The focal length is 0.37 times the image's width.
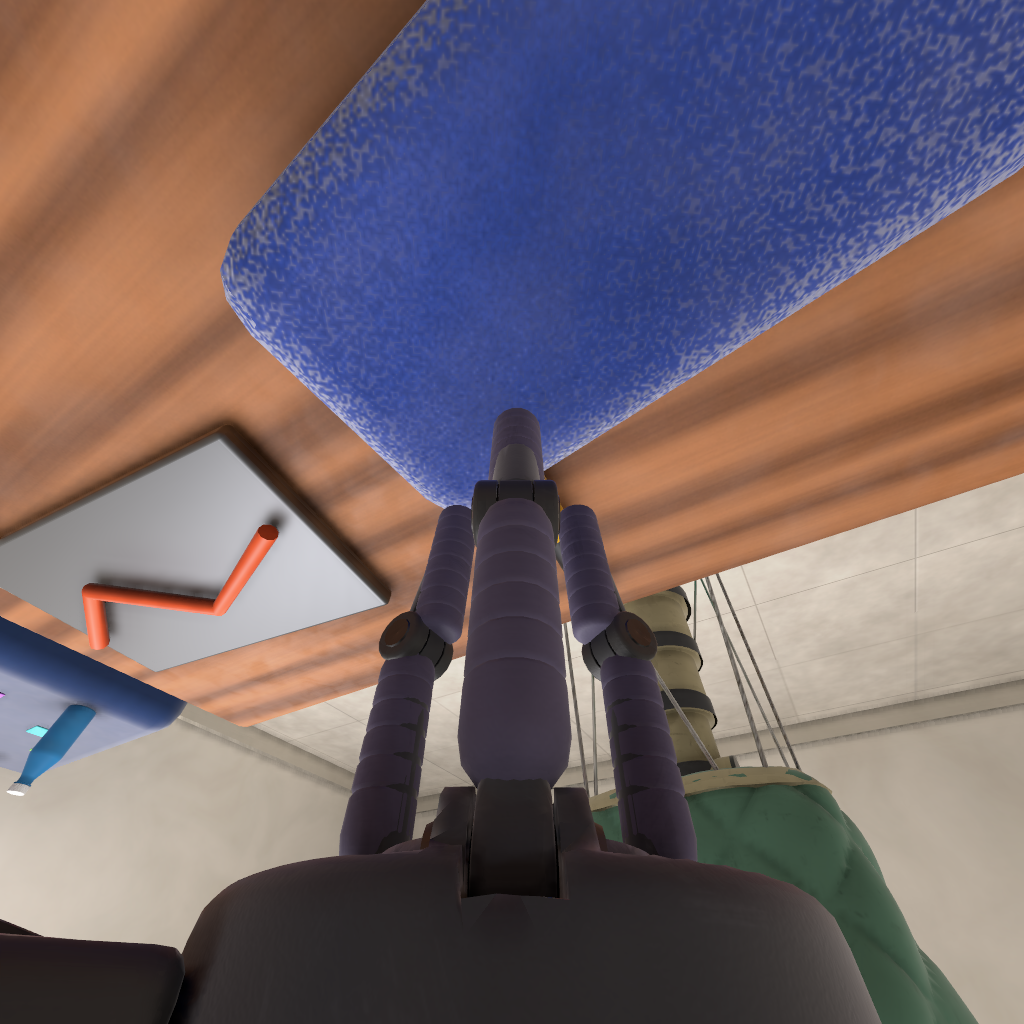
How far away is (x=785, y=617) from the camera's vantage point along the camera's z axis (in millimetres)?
1599

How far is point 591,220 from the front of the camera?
0.126 metres

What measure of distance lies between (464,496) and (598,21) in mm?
146

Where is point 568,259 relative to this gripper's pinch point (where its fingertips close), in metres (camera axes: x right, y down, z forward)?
(0.016, -0.080, -0.001)

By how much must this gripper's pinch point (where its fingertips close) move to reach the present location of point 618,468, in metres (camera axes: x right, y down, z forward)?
(0.062, -0.026, 0.118)

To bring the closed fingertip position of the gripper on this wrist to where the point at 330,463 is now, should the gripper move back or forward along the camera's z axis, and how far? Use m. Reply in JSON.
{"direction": "forward", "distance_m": 0.120}

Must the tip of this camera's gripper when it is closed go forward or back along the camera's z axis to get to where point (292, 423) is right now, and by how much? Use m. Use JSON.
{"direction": "forward", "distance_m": 0.103}

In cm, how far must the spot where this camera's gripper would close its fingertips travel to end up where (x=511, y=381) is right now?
5.3

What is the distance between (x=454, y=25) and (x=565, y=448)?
0.407 ft

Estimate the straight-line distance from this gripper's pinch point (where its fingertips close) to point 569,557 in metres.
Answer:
0.021

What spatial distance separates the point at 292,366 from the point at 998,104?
0.224 meters

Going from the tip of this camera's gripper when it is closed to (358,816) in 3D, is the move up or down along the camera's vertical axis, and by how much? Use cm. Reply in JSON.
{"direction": "down", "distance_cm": 5.7}

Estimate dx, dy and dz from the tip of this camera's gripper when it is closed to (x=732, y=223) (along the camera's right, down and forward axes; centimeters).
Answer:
(6.6, -8.9, -0.4)

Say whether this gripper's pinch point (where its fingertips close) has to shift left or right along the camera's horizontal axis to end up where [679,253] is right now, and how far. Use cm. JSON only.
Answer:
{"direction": "right", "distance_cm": 5.1}

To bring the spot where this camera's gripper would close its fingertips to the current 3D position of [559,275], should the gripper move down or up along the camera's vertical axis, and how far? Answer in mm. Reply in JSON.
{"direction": "up", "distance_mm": 76}

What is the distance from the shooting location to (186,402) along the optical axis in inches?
9.03

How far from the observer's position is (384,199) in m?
0.121

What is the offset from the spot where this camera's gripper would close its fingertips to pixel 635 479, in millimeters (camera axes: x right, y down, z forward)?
(73, -20, 122)

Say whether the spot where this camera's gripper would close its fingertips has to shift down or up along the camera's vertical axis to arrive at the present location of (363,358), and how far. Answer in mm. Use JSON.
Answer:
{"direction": "up", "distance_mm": 54}

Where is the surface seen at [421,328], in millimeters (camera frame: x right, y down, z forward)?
(-31, -62, 142)
